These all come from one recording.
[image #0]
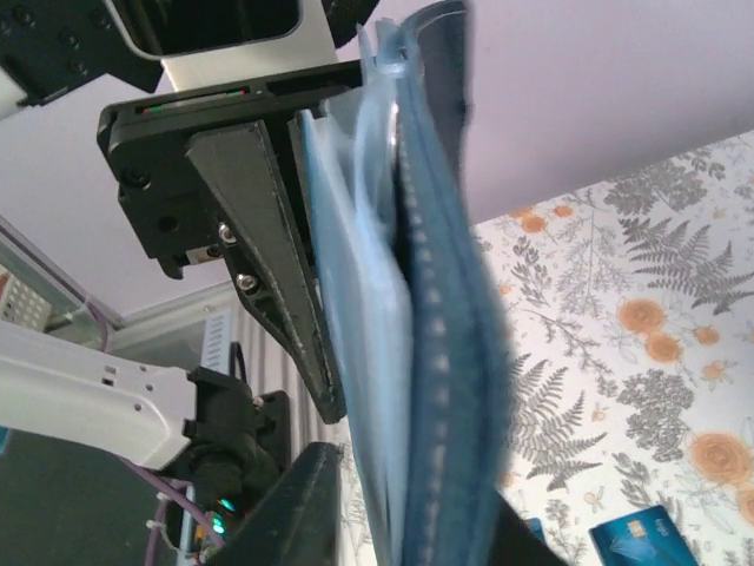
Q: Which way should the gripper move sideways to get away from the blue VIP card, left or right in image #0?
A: Left
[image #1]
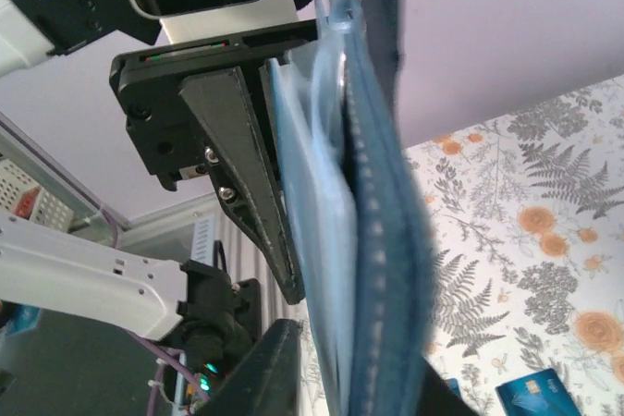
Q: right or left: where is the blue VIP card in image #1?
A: Right
